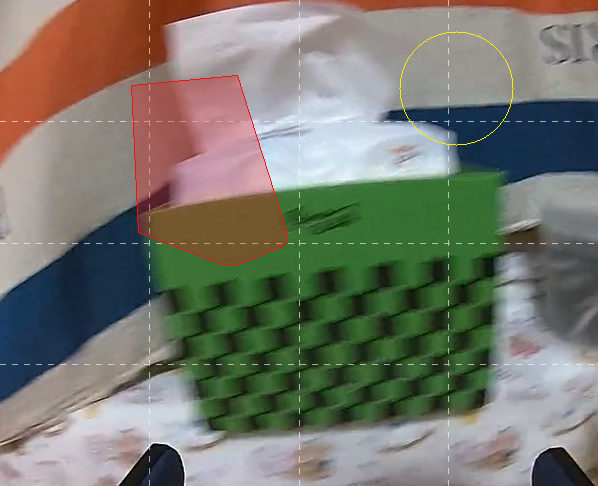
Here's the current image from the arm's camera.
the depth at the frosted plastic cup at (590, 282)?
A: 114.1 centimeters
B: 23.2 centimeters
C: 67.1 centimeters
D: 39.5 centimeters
B
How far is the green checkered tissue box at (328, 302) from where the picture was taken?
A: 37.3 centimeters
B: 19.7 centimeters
B
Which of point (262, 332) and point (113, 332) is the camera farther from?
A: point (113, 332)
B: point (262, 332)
A
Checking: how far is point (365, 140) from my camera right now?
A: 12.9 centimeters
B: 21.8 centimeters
B
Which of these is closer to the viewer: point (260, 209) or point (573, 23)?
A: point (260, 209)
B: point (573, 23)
A
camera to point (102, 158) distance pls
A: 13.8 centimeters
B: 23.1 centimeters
B
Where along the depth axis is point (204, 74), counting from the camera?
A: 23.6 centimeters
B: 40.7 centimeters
A
